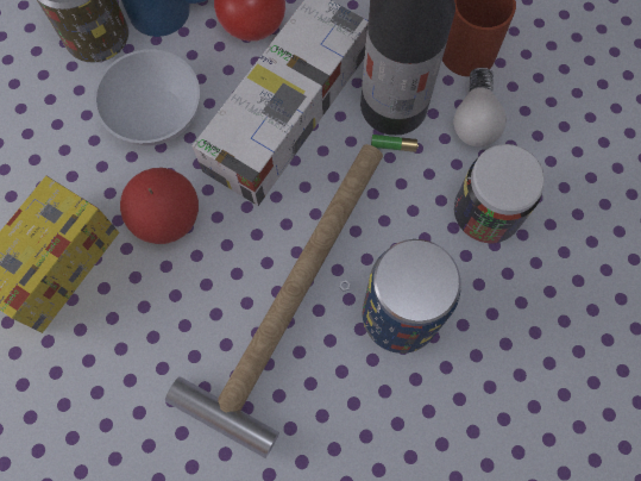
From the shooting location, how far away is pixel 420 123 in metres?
0.80

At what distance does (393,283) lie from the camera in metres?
0.60

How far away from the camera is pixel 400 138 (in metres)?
0.79

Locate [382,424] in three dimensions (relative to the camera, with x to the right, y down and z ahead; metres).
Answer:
(0.060, 0.178, 0.711)

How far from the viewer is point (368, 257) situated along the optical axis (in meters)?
0.76

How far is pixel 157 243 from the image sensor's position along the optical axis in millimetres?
735

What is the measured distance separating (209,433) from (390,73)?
386 millimetres

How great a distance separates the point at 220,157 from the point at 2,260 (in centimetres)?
22.2

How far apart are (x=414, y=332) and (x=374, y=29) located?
0.884 feet

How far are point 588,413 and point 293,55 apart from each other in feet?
1.53

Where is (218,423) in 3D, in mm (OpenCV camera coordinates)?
(-95, 171, 689)

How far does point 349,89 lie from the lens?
821 millimetres

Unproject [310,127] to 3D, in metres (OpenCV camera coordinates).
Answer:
(-0.010, -0.123, 0.793)

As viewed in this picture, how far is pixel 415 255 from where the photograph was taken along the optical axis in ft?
2.00

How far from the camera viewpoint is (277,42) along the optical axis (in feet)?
2.50

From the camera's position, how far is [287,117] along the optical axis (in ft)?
2.41
